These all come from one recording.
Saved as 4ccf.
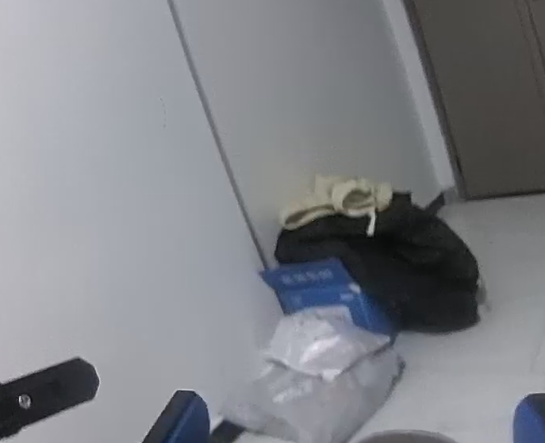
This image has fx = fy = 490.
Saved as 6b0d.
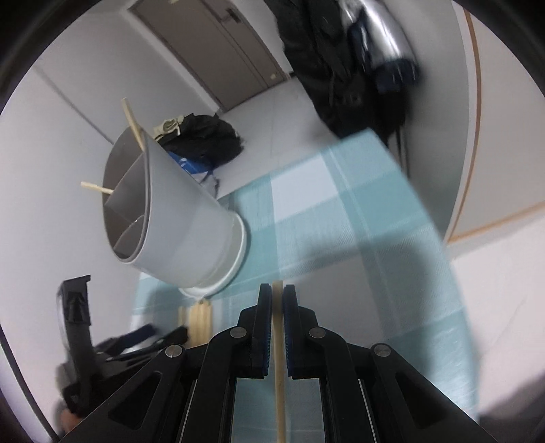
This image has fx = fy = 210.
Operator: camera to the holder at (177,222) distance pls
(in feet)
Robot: Approximately 0.5 feet
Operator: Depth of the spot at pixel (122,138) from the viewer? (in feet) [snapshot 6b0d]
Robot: Approximately 0.5 feet
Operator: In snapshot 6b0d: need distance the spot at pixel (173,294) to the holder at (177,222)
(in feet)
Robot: Approximately 0.5 feet
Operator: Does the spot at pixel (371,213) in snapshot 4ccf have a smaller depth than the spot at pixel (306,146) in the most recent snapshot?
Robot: Nope
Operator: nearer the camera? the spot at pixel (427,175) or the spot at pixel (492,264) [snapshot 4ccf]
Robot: The spot at pixel (492,264)
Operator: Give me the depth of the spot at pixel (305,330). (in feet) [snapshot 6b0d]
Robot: Approximately 0.3 feet
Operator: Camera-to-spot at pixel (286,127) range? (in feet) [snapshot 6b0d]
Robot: Approximately 4.0 feet
